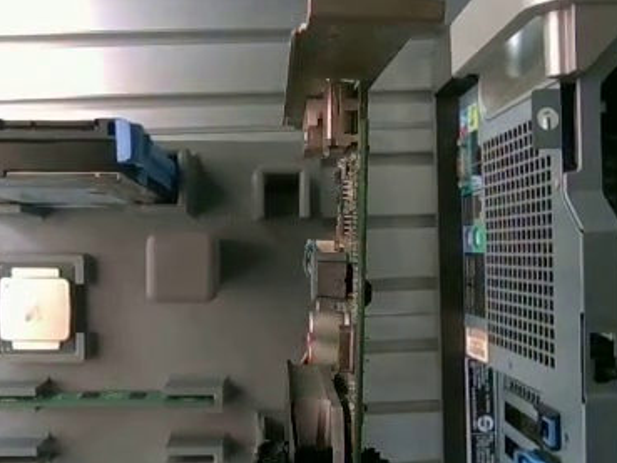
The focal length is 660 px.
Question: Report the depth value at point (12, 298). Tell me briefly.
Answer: The camera is separated from point (12, 298) by 15.3 inches.

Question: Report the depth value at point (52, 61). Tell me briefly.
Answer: The camera is separated from point (52, 61) by 16.5 inches.

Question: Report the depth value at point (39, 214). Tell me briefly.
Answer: The camera is separated from point (39, 214) by 15.8 inches.

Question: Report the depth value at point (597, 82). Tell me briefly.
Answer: The camera is separated from point (597, 82) by 10.9 inches.

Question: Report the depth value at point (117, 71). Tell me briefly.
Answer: The camera is separated from point (117, 71) by 16.6 inches.

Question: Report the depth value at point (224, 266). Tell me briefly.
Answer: The camera is separated from point (224, 266) by 16.3 inches.

